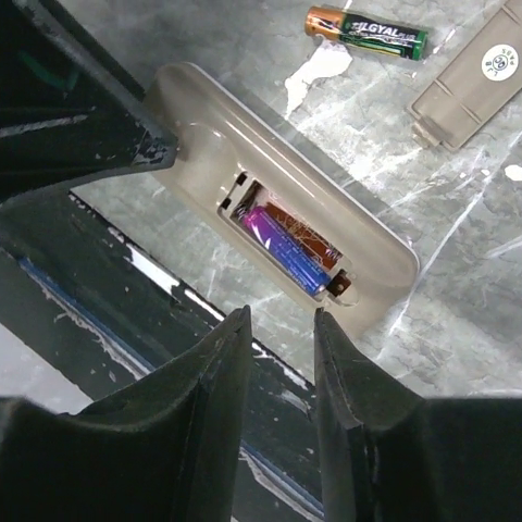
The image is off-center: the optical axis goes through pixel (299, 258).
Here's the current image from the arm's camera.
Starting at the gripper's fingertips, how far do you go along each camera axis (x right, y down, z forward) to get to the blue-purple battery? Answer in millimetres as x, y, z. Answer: (-5, -27, 38)
